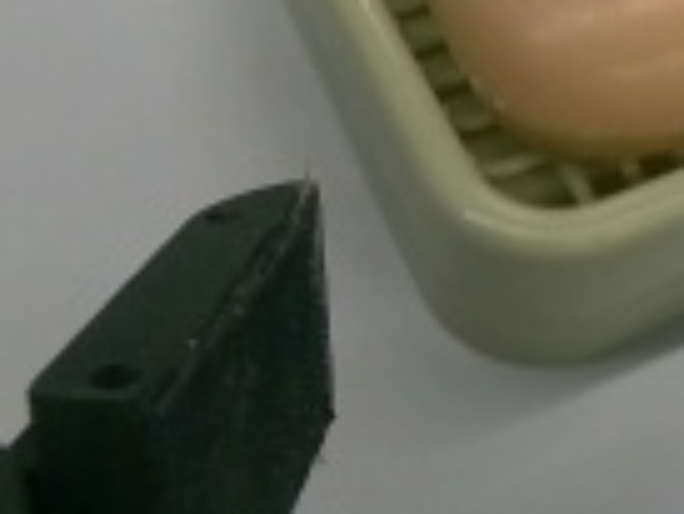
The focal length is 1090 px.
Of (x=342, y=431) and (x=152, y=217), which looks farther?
(x=152, y=217)

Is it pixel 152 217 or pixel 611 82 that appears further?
pixel 152 217

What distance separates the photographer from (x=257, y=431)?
0.09m

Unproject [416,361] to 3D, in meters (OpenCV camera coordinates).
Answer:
(0.012, 0.016, 0.170)

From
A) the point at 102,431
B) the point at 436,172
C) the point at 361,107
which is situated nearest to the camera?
the point at 102,431

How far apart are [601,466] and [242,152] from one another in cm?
8.2

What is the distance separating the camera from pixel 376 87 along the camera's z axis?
0.16m

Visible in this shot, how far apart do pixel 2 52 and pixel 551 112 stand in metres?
0.11

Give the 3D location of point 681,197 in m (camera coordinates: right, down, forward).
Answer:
(0.046, -0.008, 0.142)

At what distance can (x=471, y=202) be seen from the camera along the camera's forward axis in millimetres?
146

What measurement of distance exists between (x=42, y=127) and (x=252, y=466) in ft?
0.42

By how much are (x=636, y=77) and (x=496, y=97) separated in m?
0.02

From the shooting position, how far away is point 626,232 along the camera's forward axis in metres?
0.14

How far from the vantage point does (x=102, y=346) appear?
0.08m

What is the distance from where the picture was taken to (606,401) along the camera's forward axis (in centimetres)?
16.3

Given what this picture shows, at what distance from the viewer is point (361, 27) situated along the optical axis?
163mm

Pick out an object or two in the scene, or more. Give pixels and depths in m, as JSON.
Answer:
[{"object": "pale green soap dish", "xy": [606, 266], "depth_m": 0.146}]

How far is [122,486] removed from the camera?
0.07m
